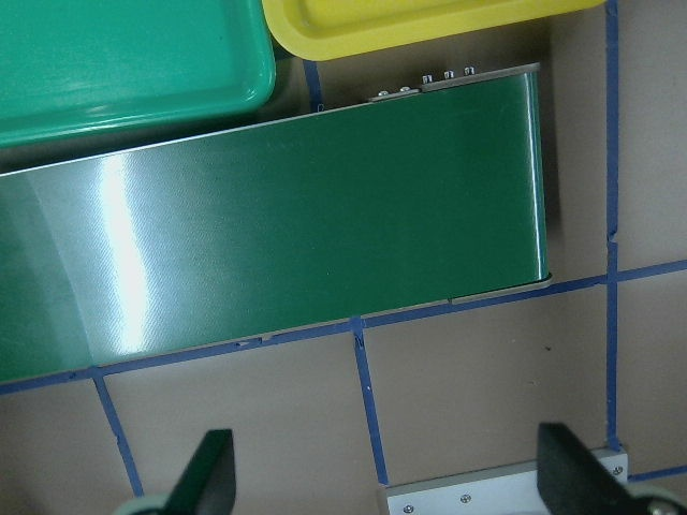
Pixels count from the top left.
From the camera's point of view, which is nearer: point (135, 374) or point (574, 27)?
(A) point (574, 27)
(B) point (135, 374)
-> A
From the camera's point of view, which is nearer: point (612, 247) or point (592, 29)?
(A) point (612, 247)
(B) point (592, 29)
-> B
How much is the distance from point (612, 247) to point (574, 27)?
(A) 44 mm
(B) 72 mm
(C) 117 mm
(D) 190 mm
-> D
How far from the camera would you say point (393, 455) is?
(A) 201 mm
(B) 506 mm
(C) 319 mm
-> B
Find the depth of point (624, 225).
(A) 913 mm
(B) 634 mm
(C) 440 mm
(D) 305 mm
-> C
